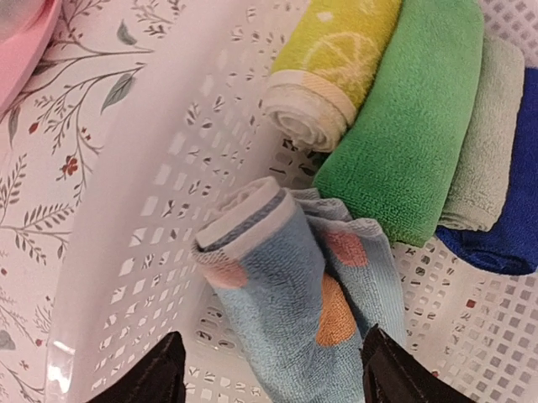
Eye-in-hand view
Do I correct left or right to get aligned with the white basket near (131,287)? Left
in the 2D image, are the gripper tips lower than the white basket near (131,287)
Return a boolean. True
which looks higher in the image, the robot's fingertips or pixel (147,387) The robot's fingertips
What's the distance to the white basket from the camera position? 6.5 in
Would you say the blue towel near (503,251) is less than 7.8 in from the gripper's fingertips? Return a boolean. True
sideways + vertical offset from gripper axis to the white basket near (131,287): 3.6 in left and 1.4 in down
